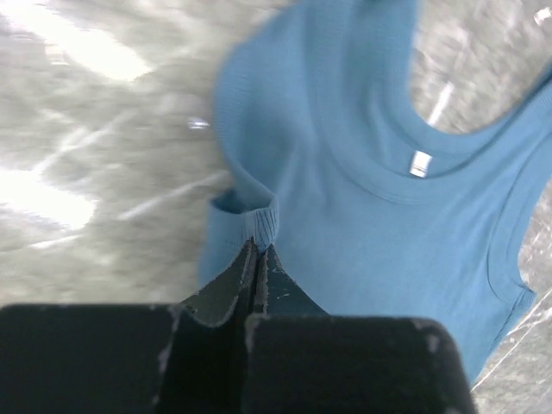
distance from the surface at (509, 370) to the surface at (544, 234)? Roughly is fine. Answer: 0.16 metres
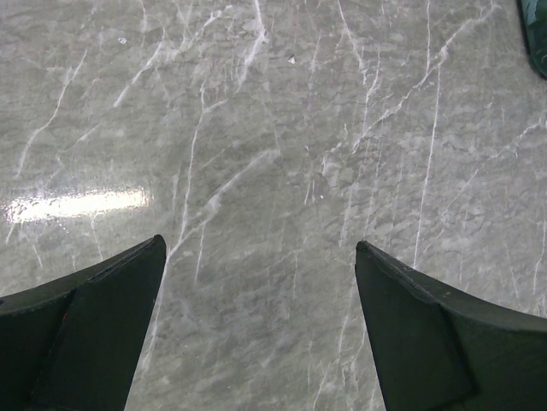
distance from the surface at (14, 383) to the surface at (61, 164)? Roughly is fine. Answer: 0.28 metres
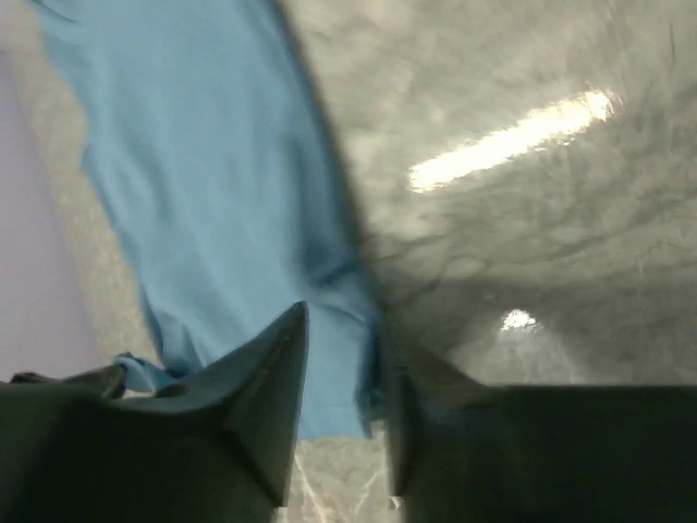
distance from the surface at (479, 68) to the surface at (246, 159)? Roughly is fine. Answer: 0.15 metres
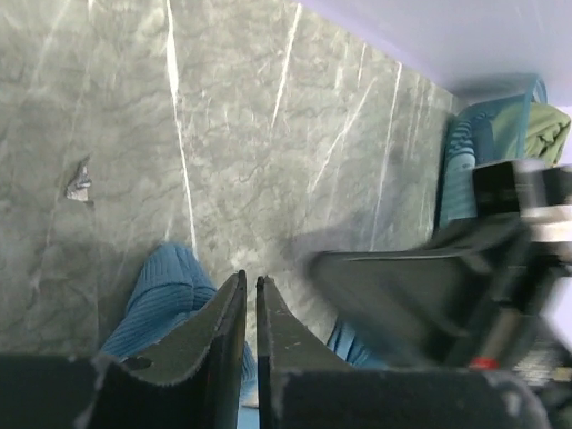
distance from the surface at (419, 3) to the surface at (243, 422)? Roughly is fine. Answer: 0.24 metres
